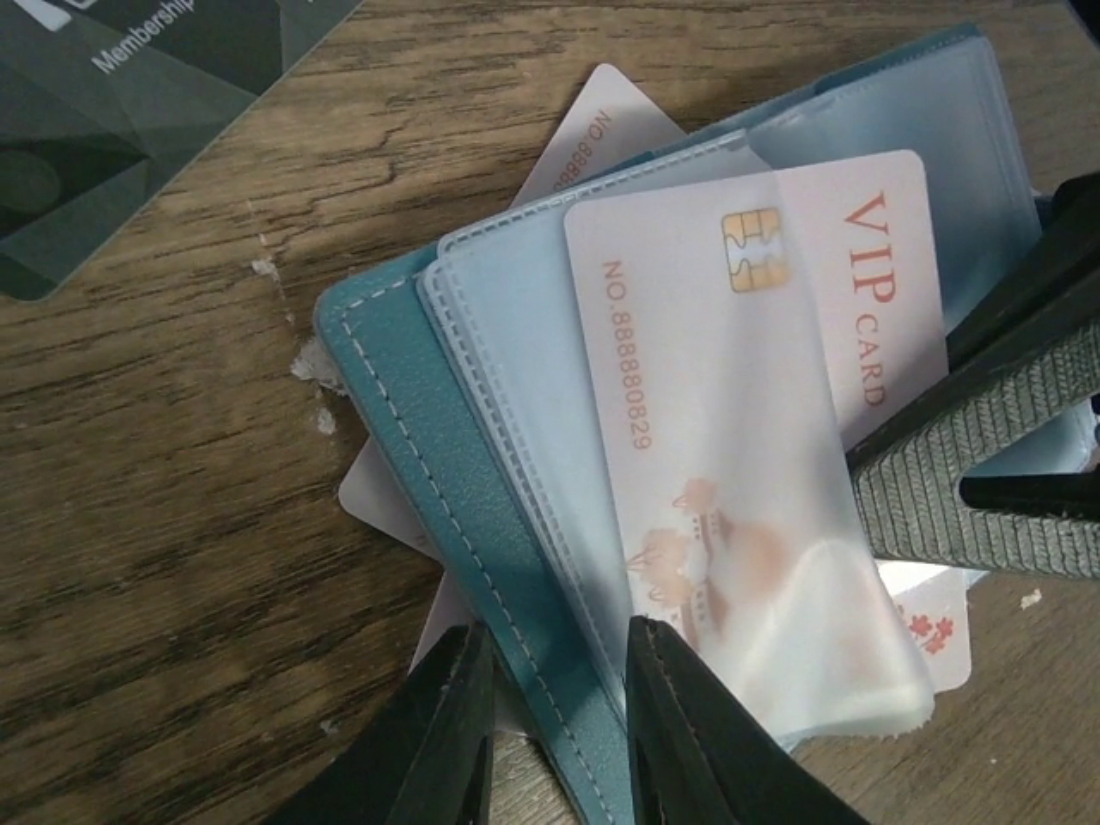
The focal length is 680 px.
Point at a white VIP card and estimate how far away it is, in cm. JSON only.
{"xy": [696, 279], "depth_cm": 9.6}
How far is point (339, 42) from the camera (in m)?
0.096
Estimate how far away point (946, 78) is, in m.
0.124
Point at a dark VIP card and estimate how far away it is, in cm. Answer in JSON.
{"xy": [121, 90], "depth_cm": 8.3}
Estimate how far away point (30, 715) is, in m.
0.076
